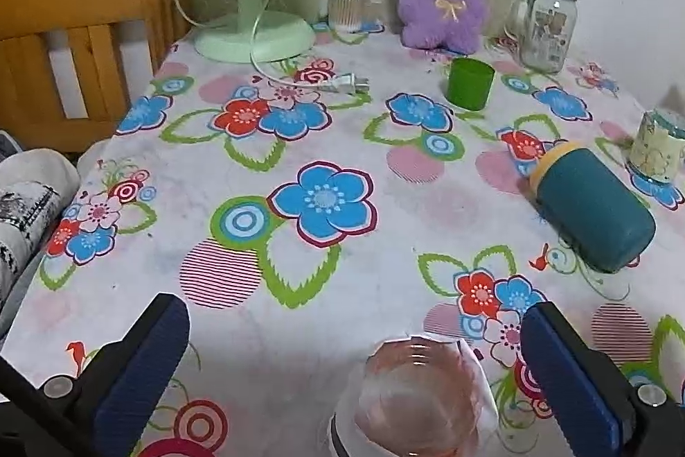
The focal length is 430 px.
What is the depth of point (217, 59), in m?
0.532
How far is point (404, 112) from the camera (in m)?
0.458
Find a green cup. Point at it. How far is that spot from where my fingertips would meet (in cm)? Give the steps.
Where the fingertips would meet: pixel (351, 291), depth ≈ 13.1 cm
Green cup: pixel (469, 76), depth ≈ 45.1 cm
Ahead = object depth − fingertip depth = 45.1 − 13.1 = 32.0 cm
Right of the fingertips ≈ 13.0 cm
Down from the fingertips ≈ -14.9 cm
Total distance = √(ahead² + right² + down²) = √(32.0² + 13.0² + (-14.9)²) = 37.6 cm
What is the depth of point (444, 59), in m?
0.585
